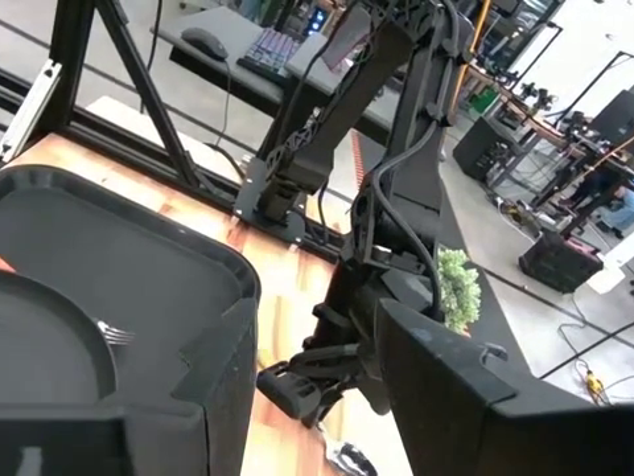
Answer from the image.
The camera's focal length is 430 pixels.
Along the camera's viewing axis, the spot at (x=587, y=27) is 481.4 cm out.
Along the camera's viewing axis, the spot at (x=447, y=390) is 7.1 cm out.
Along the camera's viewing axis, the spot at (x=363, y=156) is 332.1 cm out.
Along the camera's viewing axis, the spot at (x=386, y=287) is 36.1 cm out.
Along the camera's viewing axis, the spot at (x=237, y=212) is 67.6 cm out.
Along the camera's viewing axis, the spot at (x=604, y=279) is 378.9 cm out.
